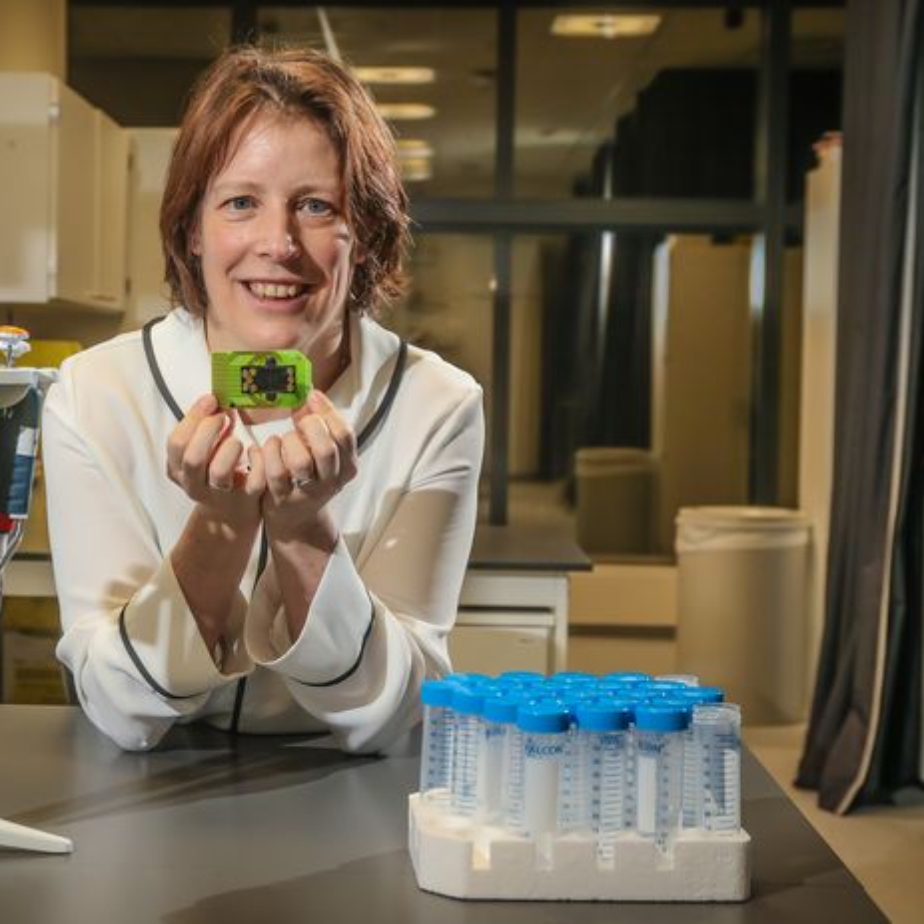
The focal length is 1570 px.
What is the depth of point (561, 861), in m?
1.005
